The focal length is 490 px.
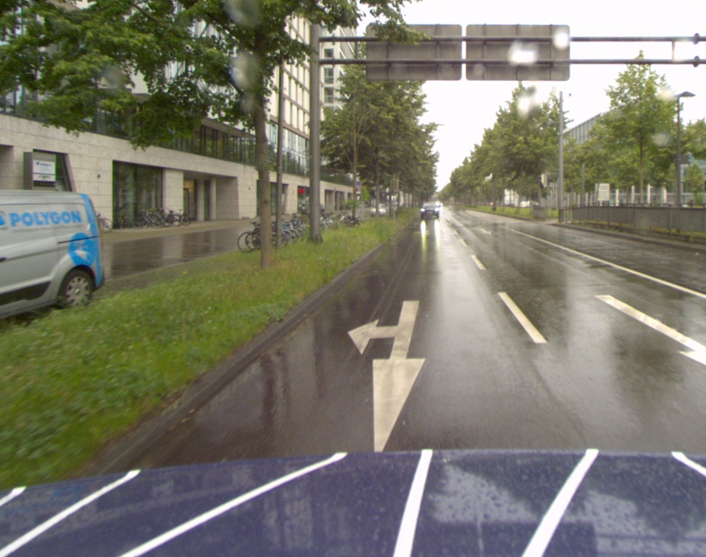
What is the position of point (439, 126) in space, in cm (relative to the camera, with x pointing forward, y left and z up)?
(3760, -719, 1223)

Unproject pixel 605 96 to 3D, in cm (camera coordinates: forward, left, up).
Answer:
(1757, -1021, 727)

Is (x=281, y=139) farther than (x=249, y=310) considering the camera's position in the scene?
Yes

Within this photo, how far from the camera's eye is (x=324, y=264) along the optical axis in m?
10.7

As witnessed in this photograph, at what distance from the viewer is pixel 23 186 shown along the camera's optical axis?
20.9 metres

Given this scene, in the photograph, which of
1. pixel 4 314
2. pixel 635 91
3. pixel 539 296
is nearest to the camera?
pixel 4 314

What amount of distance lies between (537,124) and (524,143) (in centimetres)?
413

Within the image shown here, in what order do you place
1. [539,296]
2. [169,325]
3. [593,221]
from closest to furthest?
[169,325] → [539,296] → [593,221]

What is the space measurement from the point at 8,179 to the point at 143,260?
9.37 metres

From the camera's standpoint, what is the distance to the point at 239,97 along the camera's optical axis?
9593 mm

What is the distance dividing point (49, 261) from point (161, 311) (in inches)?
75.5

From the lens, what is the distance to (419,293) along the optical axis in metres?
9.48

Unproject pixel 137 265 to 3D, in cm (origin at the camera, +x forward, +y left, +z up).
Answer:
(1478, 579, 46)

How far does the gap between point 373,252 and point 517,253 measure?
14.9 ft

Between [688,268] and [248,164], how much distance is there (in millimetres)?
37070

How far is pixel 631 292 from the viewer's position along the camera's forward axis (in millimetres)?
8238

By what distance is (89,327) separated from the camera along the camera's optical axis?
6.21m

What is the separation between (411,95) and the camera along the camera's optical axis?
26467mm

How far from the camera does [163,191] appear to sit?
3212 cm

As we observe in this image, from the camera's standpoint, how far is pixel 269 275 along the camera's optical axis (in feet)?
32.2

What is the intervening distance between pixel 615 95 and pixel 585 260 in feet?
30.6

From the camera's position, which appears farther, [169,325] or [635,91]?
[635,91]
